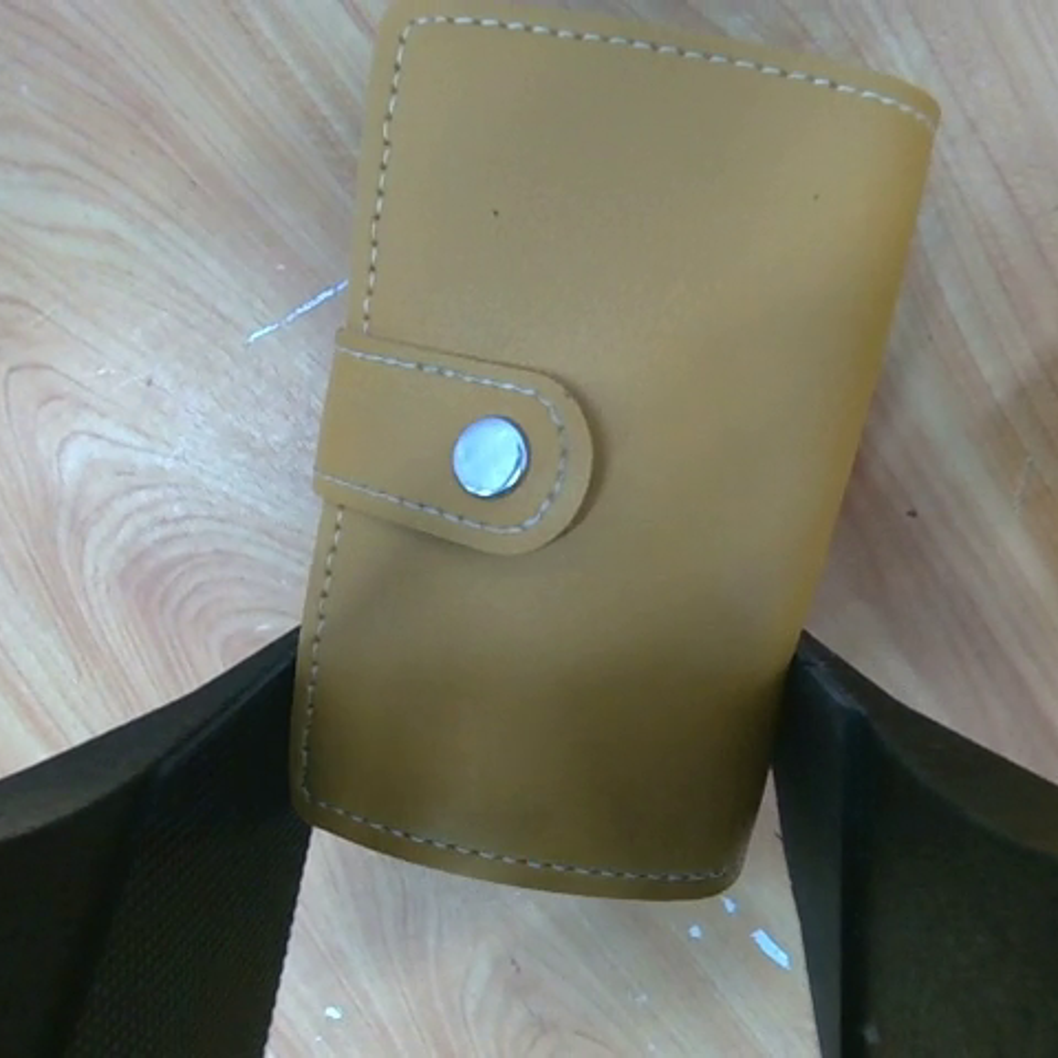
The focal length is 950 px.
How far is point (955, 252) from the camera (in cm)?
14.2
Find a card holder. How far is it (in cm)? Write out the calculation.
Pixel: (642, 188)
Endpoints: (327, 403), (839, 506)
Span in the image = sqrt((839 - 327)^2 + (506 - 403)^2) = 522 px
True span: about 6.4 cm
Distance from the camera = focal length * true span / span in the image = 950 * 6.4 / 522 = 11.6 cm
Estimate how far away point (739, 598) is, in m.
0.114
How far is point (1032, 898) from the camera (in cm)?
6.1
